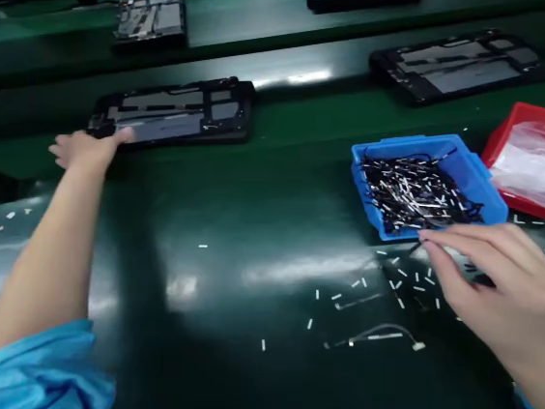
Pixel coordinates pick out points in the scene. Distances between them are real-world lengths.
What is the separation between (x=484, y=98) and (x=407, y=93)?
11.2 centimetres

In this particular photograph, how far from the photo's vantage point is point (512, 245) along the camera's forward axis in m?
0.214

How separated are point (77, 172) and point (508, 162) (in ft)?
1.668

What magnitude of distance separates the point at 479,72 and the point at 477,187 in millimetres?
279

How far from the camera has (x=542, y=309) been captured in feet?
0.648

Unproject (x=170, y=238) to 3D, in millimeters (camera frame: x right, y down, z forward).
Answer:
(-123, 51, 384)

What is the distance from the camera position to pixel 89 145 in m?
0.371

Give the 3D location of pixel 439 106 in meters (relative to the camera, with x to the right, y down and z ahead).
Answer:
(0.242, -0.185, 0.404)

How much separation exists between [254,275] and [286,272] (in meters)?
0.035

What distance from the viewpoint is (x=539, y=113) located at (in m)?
0.319

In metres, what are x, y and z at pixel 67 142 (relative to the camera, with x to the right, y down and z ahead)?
(-0.281, -0.111, 0.397)

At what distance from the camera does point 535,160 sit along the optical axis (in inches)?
14.01

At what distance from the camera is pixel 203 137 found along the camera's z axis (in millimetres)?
415

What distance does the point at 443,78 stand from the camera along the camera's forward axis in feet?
1.332

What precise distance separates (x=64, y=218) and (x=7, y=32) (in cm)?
86.4

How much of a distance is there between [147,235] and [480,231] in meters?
0.345

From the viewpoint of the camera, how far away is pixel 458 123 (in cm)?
39.5

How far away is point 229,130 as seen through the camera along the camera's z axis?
0.413m
